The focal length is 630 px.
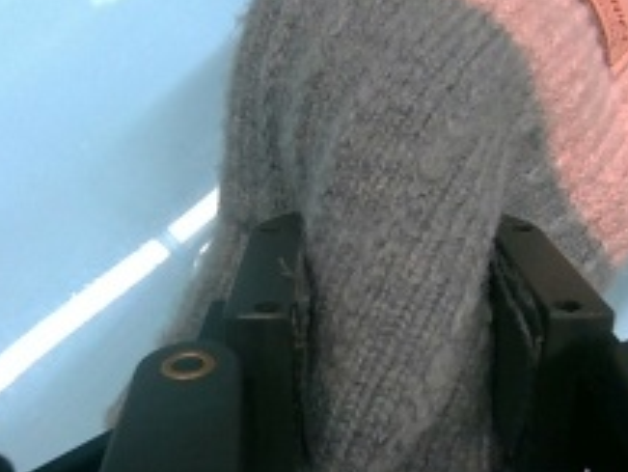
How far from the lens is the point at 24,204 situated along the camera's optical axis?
0.155 m

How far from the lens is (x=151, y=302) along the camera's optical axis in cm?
14.8

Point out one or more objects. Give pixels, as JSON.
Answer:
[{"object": "sock", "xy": [395, 264]}]

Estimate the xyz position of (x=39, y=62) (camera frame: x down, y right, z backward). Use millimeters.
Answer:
(-44, -69, -166)

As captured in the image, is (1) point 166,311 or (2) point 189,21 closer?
(1) point 166,311

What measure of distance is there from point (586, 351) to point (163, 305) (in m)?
0.101

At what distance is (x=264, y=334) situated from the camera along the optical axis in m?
0.077

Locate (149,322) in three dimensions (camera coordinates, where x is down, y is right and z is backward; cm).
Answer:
(2.0, -3.8, -14.7)

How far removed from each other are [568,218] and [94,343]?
10.6 centimetres

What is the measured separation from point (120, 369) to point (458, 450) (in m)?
0.089

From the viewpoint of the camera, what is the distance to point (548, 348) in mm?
74

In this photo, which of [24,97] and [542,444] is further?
[24,97]

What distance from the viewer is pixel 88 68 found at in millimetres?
166

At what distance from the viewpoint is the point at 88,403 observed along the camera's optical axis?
5.58 inches

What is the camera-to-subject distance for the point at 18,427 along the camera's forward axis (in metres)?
0.140

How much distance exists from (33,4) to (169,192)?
6.3 centimetres

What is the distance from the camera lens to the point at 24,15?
16.9 centimetres
